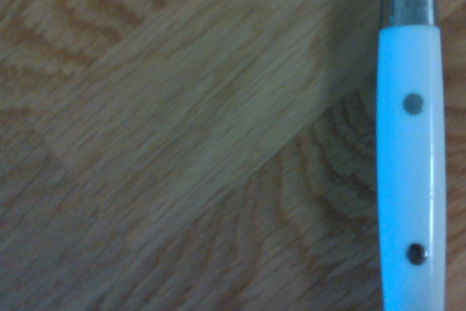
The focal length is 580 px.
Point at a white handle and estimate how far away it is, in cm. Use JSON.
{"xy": [410, 168], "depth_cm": 12.6}
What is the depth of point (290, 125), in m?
0.15
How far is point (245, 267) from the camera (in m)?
0.15
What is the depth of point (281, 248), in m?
0.15
